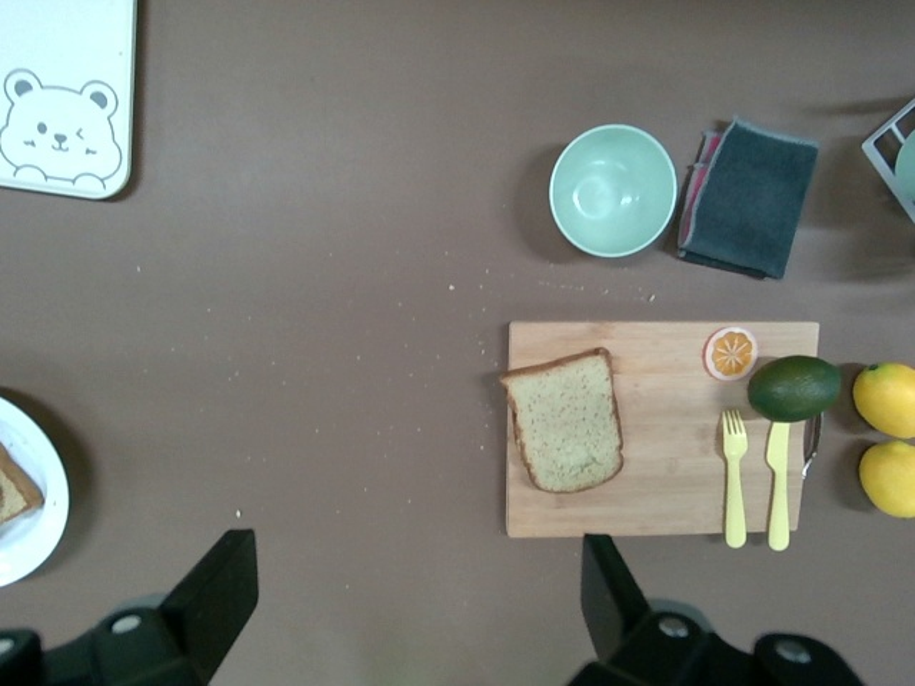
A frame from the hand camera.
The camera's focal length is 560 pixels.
To grasp the bread slice at (561, 399), what opening width is needed? Roughly is fine. Use a full sentence. The bread slice at (561, 399) measures 107 mm across.
Tell me how far into the scene the white plate at (30, 536) sits, measured from the camera. Roughly is fine. Use a full sentence. The white plate at (30, 536) sits 579 mm from the camera.
What's the camera's distance to the bread slice at (561, 399)? Roughly is fine. Use a full sentence. Seen from the camera, the bread slice at (561, 399) lies at a depth of 563 mm.
camera to the fork at (732, 422) distance pls
Roughly is fine. Use a full sentence. As far as I can tell, the fork at (732, 422) is 585 mm from the camera.
